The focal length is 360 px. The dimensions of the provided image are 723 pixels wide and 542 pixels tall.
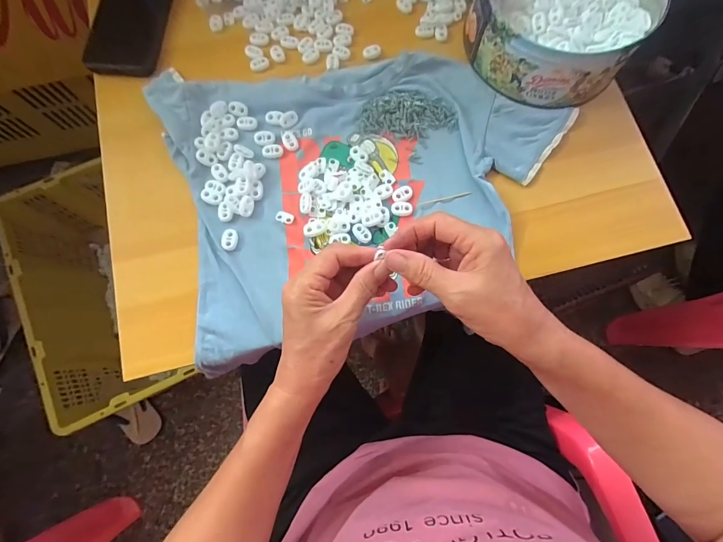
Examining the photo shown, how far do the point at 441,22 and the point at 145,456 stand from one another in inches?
39.36

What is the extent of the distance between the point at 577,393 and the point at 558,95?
1.045ft

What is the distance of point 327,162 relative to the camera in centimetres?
39.2

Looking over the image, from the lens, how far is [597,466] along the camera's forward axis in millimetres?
372

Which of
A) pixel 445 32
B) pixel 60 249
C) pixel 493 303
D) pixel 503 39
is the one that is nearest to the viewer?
pixel 493 303

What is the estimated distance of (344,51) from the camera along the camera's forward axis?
425 millimetres

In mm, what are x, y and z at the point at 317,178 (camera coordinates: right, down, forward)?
(-48, -100, 384)

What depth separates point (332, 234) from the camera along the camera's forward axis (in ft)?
1.224

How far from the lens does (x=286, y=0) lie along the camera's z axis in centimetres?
43.2

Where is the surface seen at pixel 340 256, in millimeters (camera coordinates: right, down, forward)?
(-17, -12, 282)

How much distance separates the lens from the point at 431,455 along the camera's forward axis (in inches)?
14.36

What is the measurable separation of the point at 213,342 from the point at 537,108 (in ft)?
1.433

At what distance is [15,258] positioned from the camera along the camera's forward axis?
66.0cm

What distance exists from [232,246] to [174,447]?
2.241 feet

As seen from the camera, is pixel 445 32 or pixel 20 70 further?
pixel 20 70

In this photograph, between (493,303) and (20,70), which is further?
(20,70)

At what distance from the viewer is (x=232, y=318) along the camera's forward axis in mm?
356

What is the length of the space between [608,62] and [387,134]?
232mm

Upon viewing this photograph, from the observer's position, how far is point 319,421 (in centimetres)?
47.5

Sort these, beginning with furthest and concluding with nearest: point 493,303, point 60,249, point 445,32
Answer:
point 60,249, point 445,32, point 493,303

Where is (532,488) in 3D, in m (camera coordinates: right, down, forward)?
(0.164, 0.210, 0.344)

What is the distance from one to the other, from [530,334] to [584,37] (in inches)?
13.99

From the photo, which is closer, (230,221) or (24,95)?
(230,221)
